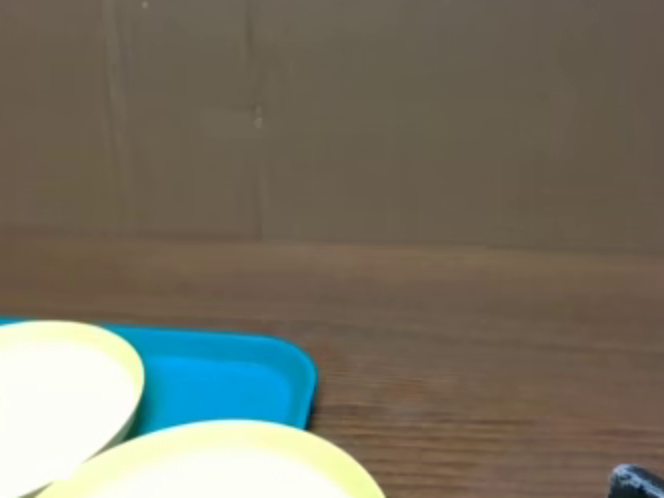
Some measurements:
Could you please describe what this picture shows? A blue tray and two pale yellow, rounded dishes sit on a brown wood-grain surface in front of a plain brownish backdrop, with a small part of a dark object at the lower right edge.
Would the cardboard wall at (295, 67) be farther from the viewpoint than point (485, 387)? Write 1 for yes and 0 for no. 1
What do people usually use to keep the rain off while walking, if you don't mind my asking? An umbrella
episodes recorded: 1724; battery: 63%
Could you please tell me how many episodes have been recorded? 1724 episodes
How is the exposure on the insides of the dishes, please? Overexposed, nearly pure white
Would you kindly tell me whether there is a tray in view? Yes, there is a tray in view.
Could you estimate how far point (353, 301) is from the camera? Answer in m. 0.530
